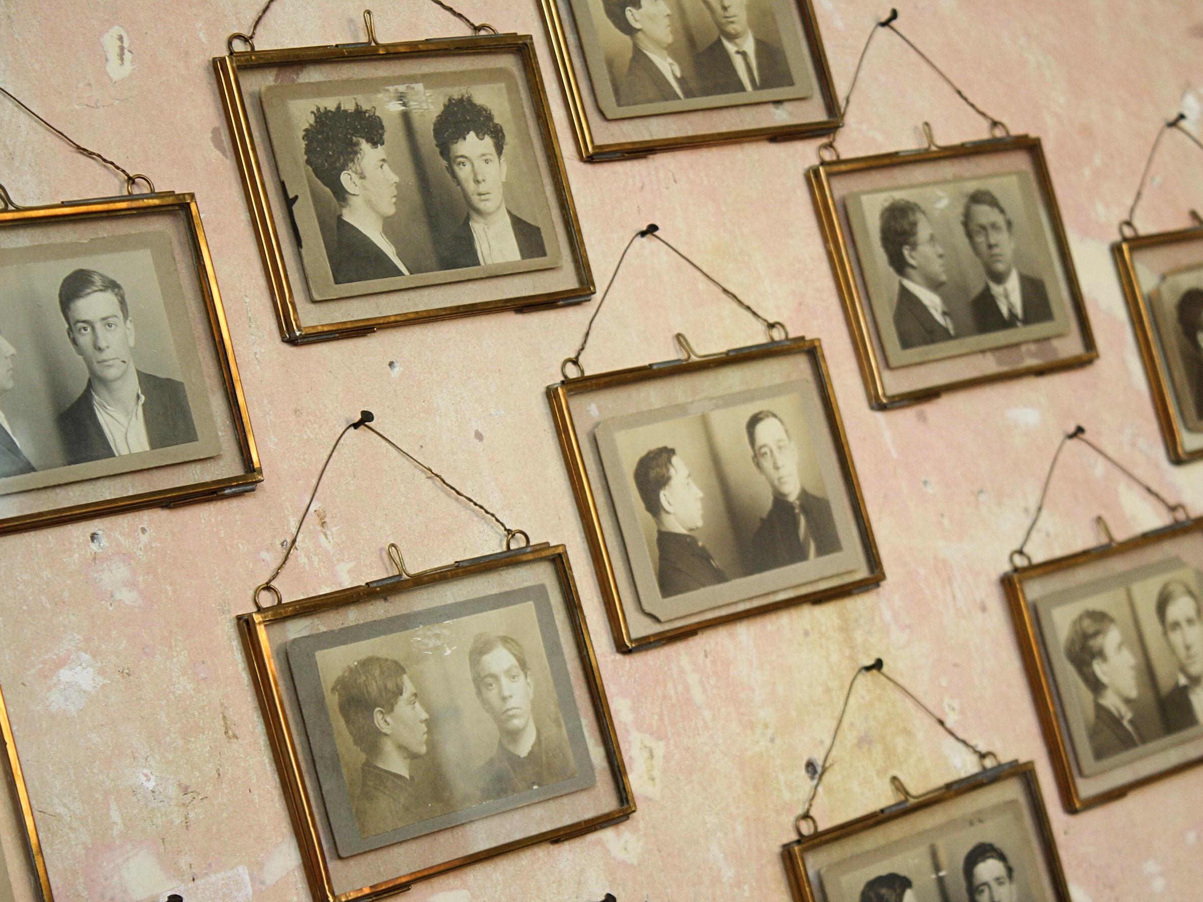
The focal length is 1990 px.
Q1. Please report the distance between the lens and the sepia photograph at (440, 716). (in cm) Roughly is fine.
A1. about 88 cm

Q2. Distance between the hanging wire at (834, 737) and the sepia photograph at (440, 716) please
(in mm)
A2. about 201 mm

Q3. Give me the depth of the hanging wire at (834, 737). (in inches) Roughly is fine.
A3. about 38 in

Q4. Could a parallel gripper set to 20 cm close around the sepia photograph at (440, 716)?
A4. yes

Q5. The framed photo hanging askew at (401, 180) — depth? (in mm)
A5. about 918 mm

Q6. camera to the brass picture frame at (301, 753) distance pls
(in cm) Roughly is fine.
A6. about 86 cm

